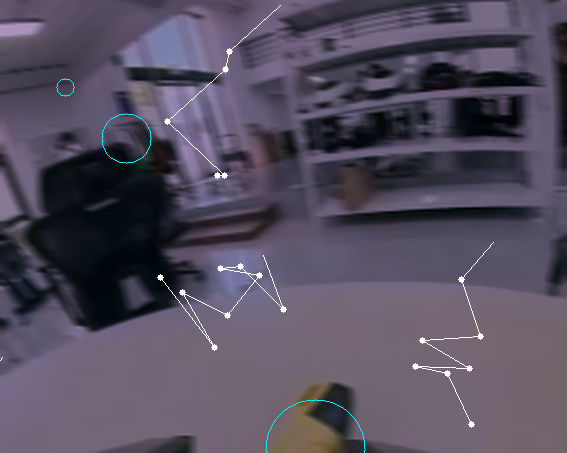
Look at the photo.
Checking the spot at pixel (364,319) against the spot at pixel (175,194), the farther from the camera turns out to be the spot at pixel (175,194).
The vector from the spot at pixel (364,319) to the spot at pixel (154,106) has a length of 6.1 meters.
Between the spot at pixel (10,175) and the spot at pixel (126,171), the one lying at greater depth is the spot at pixel (10,175).
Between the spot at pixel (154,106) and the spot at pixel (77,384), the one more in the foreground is the spot at pixel (77,384).
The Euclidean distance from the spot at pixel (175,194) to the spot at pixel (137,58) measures 2.7 meters.
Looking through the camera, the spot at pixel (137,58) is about 4.9 meters away.
